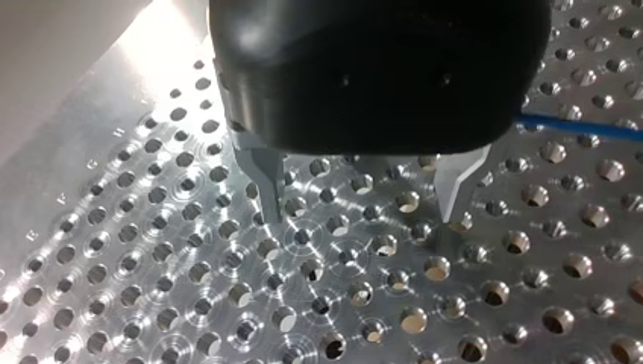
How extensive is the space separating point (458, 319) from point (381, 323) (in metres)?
0.025

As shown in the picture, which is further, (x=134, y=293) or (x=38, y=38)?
(x=38, y=38)

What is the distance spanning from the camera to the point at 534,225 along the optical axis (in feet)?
0.532

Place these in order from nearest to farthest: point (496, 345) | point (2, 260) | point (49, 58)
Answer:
1. point (496, 345)
2. point (2, 260)
3. point (49, 58)

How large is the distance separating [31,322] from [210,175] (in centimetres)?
9.1

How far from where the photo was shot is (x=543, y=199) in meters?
0.169

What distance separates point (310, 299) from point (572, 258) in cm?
9.0

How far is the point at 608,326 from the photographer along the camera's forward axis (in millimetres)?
143

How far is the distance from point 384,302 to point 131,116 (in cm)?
15.6

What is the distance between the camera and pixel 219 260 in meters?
0.181

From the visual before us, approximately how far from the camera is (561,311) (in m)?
0.148

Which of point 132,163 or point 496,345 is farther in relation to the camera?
point 132,163

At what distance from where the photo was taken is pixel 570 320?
0.146 meters

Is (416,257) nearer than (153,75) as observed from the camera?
Yes

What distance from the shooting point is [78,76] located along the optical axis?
260mm

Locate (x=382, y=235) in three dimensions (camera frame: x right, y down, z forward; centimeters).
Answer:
(2.1, 1.5, 17.2)

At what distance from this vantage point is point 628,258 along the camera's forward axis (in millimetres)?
151

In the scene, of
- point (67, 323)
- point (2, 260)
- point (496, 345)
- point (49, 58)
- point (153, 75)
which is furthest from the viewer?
point (49, 58)

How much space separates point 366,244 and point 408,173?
1.34 inches

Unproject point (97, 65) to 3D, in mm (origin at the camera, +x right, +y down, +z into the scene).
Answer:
(-126, -72, 254)

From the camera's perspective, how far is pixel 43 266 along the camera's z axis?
196 mm

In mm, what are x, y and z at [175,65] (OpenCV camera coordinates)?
(-79, -68, 241)
